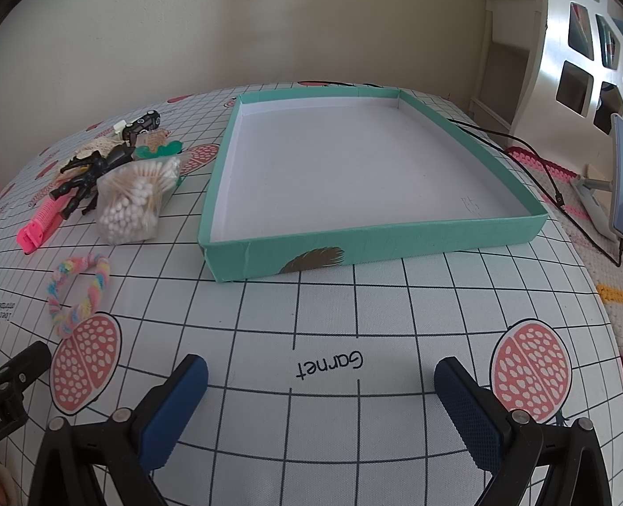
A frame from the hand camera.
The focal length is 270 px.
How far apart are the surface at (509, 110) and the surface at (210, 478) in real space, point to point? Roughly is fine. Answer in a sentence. A string stretched from the surface at (509, 110) to the surface at (210, 478) would measure 0.78m.
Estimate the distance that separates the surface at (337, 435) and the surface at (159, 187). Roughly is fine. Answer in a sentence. A string stretched from the surface at (337, 435) to the surface at (159, 187) would measure 0.19m.
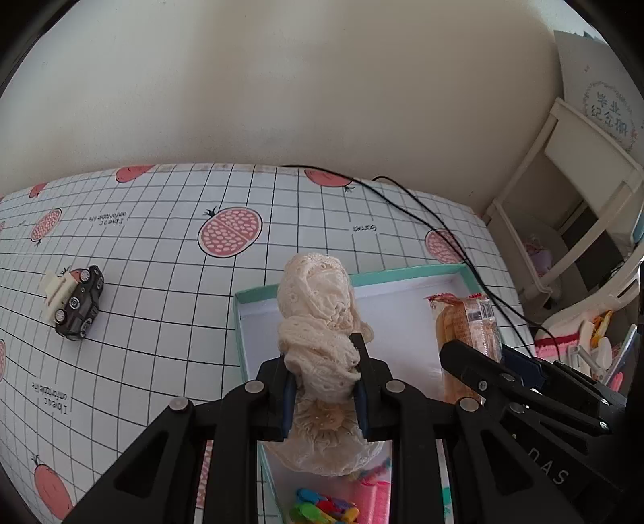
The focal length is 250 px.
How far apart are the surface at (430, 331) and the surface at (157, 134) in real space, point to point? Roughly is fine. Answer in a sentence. A string stretched from the surface at (430, 331) to the surface at (157, 134) would measure 0.45m.
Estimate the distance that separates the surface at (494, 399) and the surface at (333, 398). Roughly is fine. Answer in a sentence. A string stretched from the surface at (494, 399) to the surface at (333, 398) would measure 0.07m.
